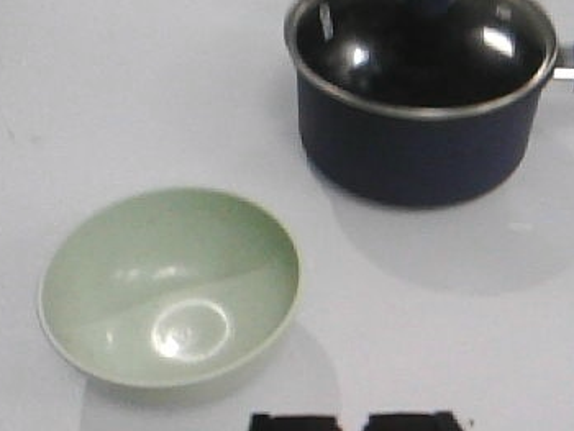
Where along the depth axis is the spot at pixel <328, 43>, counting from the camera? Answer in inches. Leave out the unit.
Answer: 19.8
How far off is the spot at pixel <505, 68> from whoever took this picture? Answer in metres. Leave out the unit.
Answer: 0.487
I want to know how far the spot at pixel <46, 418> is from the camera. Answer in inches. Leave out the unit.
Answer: 16.9
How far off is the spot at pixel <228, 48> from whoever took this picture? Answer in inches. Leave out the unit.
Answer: 25.7
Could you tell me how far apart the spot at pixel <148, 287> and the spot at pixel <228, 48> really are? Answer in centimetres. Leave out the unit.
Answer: 24.1
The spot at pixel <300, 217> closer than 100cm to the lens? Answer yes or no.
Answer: yes
